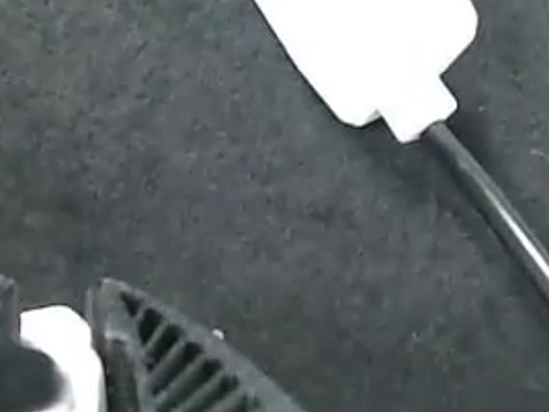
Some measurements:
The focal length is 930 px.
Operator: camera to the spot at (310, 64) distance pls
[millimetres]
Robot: It's about 165 millimetres away.
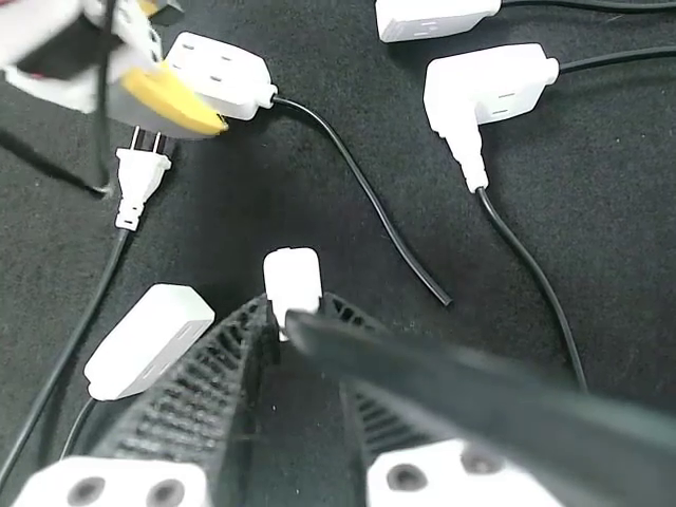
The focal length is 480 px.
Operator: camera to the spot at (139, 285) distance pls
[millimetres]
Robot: It's about 223 millimetres away.
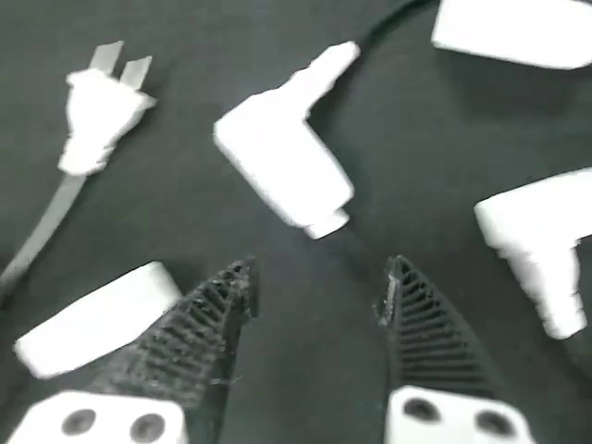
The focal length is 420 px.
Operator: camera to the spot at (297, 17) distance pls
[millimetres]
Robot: It's about 169 millimetres away.
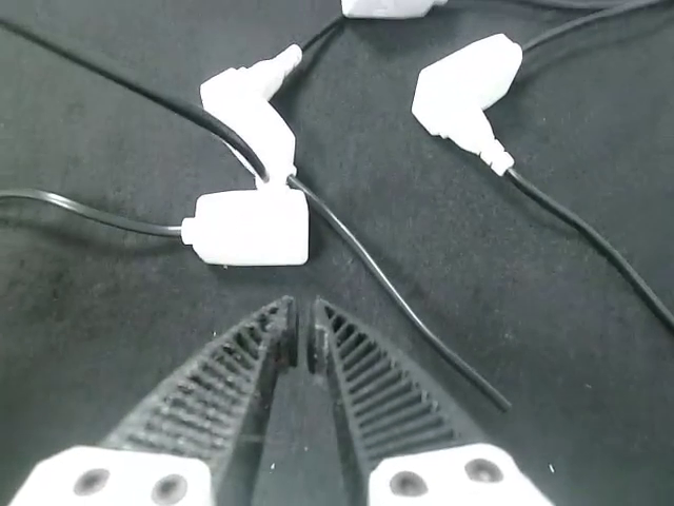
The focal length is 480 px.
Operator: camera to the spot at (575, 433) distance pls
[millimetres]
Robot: It's about 186 millimetres away.
